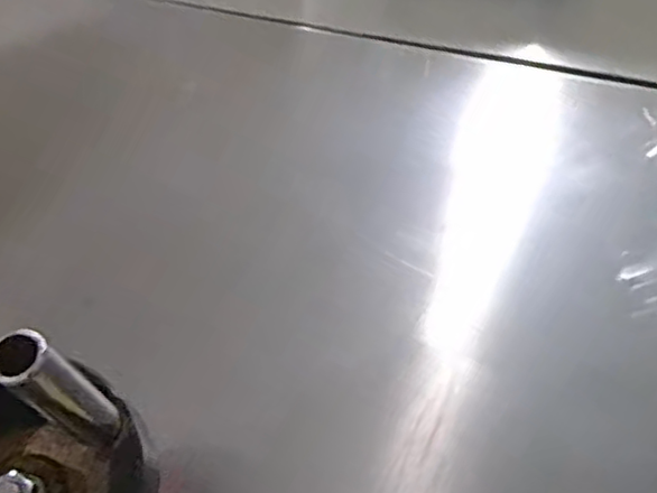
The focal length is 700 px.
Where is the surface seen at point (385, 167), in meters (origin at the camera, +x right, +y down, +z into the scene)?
(0.050, -0.068, 0.595)

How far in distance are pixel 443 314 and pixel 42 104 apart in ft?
1.190

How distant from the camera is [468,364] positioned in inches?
23.08

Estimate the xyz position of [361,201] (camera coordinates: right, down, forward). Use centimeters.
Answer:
(3.0, -3.9, 60.5)

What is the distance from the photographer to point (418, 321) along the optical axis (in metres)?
0.607

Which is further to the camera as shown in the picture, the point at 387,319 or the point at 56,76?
the point at 387,319

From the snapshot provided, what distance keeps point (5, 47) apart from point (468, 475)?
1.598 ft

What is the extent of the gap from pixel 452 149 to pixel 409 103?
0.052m

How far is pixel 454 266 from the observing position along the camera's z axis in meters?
0.596

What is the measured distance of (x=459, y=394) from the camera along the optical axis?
58.7 centimetres

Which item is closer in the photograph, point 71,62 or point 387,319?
point 71,62

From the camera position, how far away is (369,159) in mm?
595

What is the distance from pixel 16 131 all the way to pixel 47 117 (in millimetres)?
25

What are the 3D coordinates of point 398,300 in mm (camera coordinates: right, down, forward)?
(64, 48, 614)

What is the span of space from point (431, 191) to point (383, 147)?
0.055 m

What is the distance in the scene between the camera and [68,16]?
55.6 centimetres

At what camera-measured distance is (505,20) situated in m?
0.562

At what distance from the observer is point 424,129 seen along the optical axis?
0.582 m

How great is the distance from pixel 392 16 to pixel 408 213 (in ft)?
0.532

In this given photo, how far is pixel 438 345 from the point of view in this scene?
0.599 m
